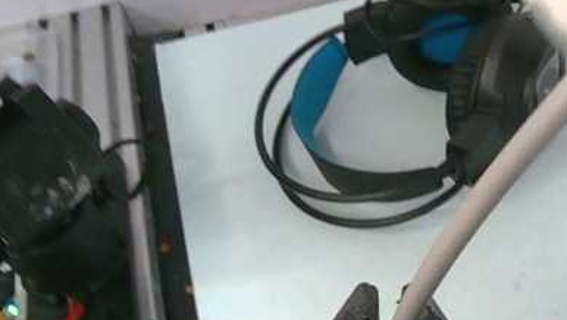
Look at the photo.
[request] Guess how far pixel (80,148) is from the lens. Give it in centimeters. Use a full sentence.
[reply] The depth of pixel (80,148) is 36.3 centimeters.
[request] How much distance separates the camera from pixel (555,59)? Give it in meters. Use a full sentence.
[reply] The depth of pixel (555,59) is 0.416 meters.
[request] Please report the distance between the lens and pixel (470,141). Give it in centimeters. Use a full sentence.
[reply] The estimated depth of pixel (470,141) from the camera is 38.9 centimeters.
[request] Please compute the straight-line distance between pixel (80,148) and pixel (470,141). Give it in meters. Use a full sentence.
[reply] The actual distance between pixel (80,148) and pixel (470,141) is close to 0.227 meters.
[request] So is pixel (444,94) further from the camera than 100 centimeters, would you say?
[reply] no
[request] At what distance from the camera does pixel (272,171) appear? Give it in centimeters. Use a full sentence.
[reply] Looking through the camera, pixel (272,171) is about 44.2 centimeters away.
